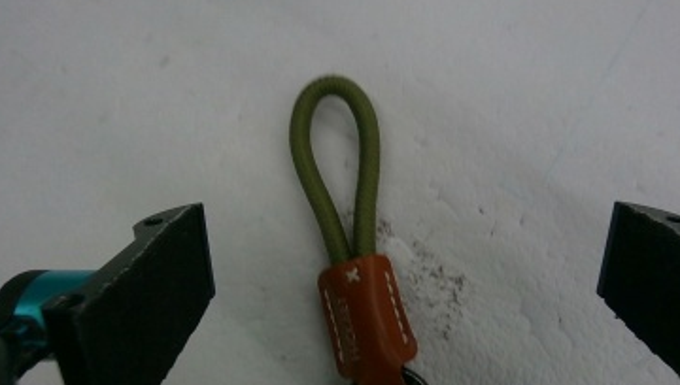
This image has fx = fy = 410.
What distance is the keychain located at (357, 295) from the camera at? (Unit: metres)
0.121 metres
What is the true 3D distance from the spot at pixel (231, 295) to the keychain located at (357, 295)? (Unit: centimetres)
4.6 centimetres
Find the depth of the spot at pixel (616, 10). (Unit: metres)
0.150 metres
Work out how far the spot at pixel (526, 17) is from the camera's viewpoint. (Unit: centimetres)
15.4 centimetres
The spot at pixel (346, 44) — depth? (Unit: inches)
6.4 inches
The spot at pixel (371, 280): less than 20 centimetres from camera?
Yes
